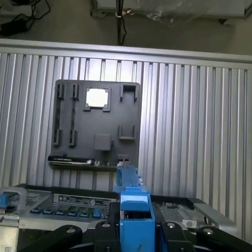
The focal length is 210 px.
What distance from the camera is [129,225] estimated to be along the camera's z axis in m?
0.101

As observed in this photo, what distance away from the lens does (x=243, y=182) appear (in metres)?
0.498

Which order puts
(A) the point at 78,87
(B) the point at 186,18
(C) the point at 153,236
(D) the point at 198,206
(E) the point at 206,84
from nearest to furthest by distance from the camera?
(C) the point at 153,236 < (D) the point at 198,206 < (A) the point at 78,87 < (E) the point at 206,84 < (B) the point at 186,18

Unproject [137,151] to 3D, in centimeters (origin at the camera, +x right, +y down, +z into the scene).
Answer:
(2.7, 6.0, 48.9)

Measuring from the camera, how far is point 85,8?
1.400 metres

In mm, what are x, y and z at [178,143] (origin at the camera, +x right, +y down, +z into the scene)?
(126, 42, 502)

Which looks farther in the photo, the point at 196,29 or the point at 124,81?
the point at 196,29

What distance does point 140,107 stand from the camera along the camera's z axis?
50.2 cm

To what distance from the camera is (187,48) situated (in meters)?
1.410

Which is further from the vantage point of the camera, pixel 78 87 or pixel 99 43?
pixel 99 43

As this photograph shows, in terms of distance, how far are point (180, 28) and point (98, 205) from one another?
1352 millimetres

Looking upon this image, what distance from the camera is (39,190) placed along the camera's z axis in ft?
1.525

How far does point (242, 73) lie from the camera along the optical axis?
528 mm

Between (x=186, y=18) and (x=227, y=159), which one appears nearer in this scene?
(x=227, y=159)

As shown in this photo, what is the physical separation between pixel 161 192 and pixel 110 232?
1.378 ft

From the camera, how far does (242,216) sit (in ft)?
1.596

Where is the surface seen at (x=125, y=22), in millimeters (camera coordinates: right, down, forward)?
(-2, -705, 1405)

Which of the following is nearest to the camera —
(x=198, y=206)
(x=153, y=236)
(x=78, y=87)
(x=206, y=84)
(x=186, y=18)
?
(x=153, y=236)

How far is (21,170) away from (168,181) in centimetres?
34.7

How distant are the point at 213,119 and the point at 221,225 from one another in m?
0.262

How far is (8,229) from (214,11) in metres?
1.534

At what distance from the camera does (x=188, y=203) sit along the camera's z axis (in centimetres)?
45.3

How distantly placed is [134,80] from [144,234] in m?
0.442
